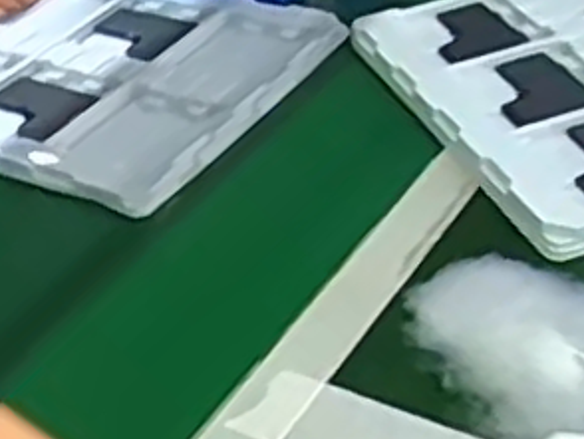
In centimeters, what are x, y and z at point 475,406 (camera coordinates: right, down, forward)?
(9.5, 9.6, 62.5)

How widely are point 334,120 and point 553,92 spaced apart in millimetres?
158

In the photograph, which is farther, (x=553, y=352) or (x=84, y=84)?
(x=84, y=84)

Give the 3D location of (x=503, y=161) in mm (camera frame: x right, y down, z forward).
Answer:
(137, -37, 770)

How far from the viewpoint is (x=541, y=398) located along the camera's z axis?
2.033 feet

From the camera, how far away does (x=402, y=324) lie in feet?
2.228

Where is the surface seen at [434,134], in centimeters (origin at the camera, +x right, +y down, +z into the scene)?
(9.9, -6.0, 83.3)

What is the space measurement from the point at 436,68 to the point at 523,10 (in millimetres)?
111

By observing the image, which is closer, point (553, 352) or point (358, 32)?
point (553, 352)

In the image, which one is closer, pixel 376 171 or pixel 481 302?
pixel 481 302

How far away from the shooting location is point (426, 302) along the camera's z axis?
69.0 centimetres

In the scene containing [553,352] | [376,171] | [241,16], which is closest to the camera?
[553,352]

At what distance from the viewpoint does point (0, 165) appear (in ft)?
2.824

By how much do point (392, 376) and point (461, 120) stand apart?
233 mm

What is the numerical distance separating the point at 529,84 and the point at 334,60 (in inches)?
6.49

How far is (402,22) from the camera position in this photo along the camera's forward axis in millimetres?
950

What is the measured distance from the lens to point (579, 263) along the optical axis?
2.312 ft

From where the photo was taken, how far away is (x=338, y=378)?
0.657 m

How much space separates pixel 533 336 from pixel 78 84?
45.3 centimetres

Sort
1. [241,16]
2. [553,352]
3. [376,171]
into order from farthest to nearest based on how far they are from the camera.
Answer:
[241,16], [376,171], [553,352]

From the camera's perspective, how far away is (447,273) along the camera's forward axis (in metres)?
0.713

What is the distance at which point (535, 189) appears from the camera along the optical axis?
2.432ft

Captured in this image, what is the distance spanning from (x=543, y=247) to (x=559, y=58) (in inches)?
8.12
